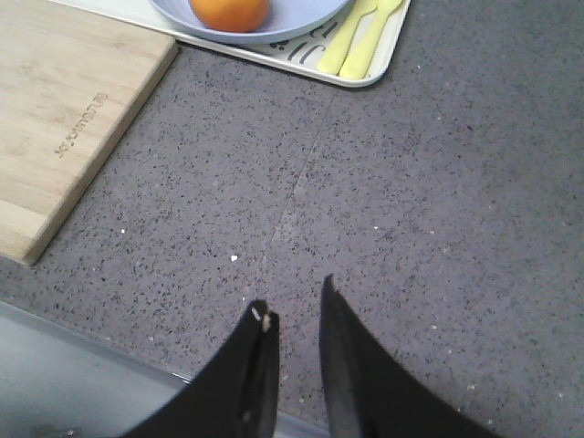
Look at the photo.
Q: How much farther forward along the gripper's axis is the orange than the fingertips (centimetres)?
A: 33.1
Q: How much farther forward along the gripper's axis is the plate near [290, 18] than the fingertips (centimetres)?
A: 39.1
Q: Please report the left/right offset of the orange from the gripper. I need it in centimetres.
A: 5.7 to the left
